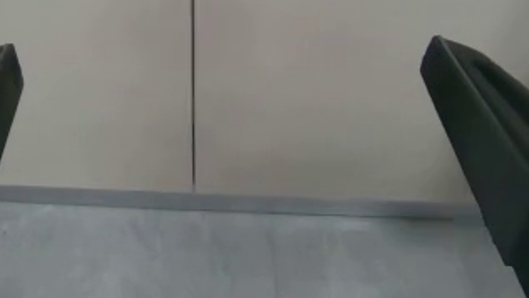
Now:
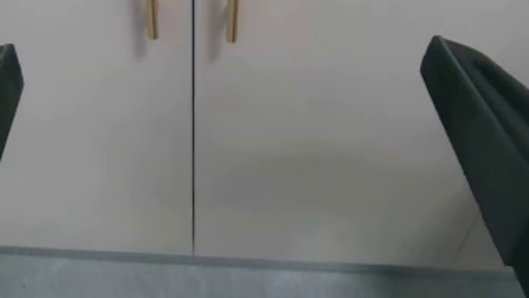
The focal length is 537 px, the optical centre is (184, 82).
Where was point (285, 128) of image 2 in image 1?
[301, 19]
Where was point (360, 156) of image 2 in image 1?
[388, 58]
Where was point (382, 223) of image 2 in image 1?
[410, 149]
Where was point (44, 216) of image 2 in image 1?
[23, 142]
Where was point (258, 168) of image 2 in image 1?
[269, 75]
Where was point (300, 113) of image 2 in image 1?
out of view
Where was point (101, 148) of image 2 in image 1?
[85, 48]
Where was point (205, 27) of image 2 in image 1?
out of view
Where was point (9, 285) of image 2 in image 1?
out of view
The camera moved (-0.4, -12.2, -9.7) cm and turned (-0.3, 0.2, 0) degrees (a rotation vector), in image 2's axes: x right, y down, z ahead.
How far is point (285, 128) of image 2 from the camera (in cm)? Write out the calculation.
In image 1: (301, 19)
Lens distortion: small
With the camera's turn undone = (301, 19) rotated by (0.3, -0.2, 0) degrees = (299, 16)
Parallax in y = 16 - 128 = -112 px
Pixels from centre = 16 - 82 = -66 px
Depth = (focal length · move down - pixels from centre · move ahead) / parallax = (537 · (-12.2) - (-66) · (-9.7)) / (-112) = (-6551.4 - 640.2) / (-112) = -7191.6 / (-112) = 64.2 cm
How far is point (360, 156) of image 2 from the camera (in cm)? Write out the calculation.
In image 1: (388, 58)
Lens distortion: small
With the camera's turn undone = (388, 58) rotated by (0.3, -0.2, 0) degrees = (386, 55)
Parallax in y = 55 - 156 = -101 px
Pixels from centre = 55 - 82 = -27 px
Depth = (focal length · move down - pixels from centre · move ahead) / parallax = (537 · (-12.2) - (-27) · (-9.7)) / (-101) = (-6551.4 - 261.9) / (-101) = -6813.3 / (-101) = 67.5 cm
